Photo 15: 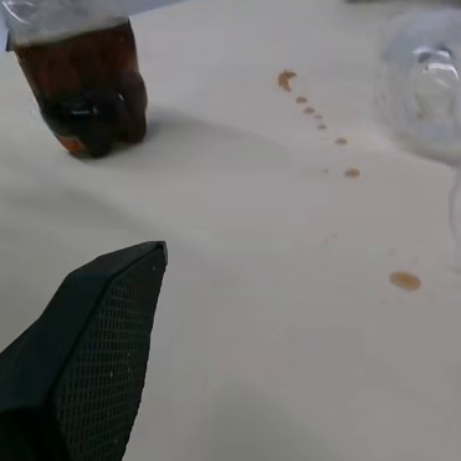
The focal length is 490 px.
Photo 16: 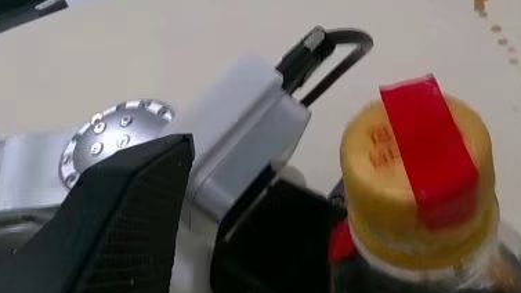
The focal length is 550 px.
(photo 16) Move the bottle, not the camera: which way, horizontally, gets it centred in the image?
left
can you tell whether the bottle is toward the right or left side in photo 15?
left
